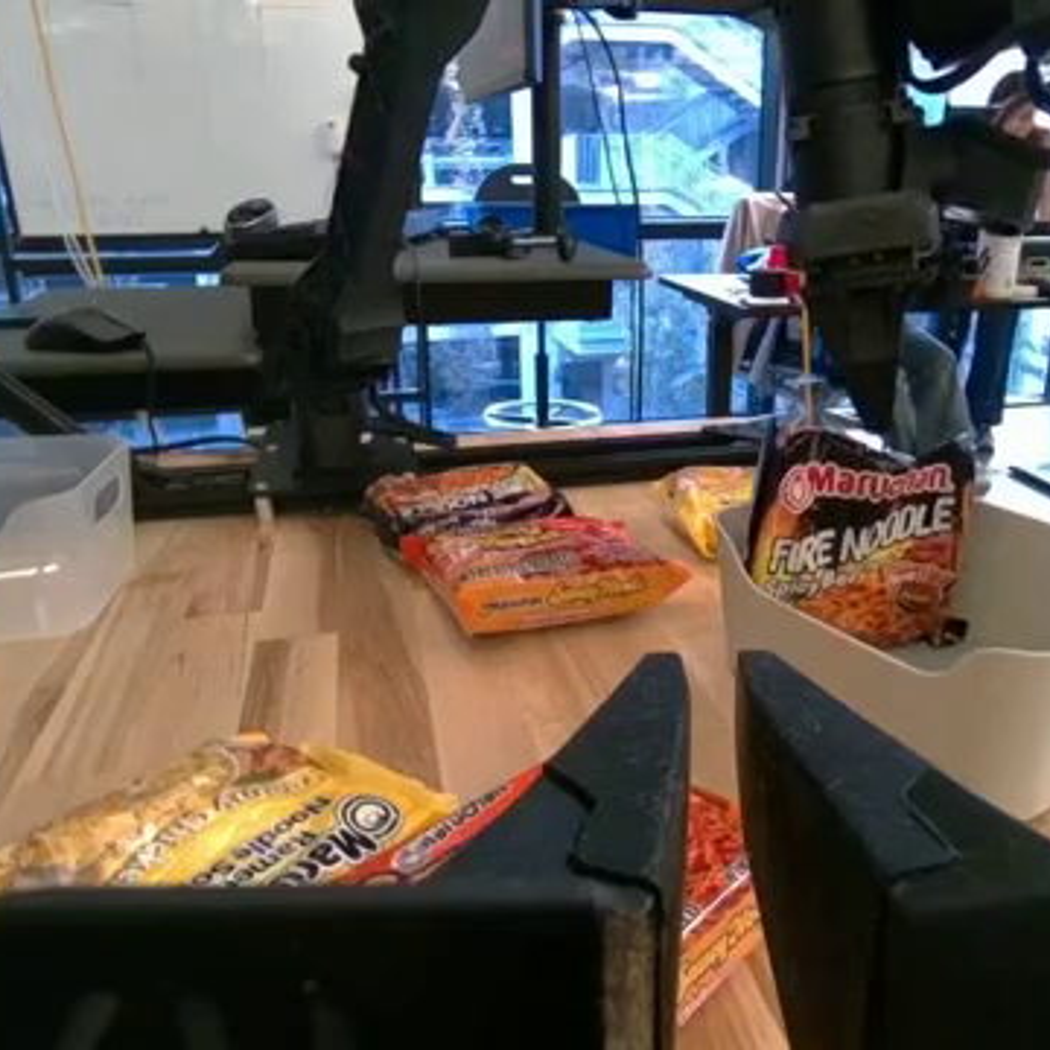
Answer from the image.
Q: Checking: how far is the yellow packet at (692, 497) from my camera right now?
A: 65.9 centimetres
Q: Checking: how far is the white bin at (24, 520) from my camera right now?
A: 49.7 centimetres
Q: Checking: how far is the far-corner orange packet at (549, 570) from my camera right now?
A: 52.9 centimetres
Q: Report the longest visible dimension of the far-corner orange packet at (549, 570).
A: 13.1 centimetres
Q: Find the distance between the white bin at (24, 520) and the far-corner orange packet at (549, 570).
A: 27.9 centimetres
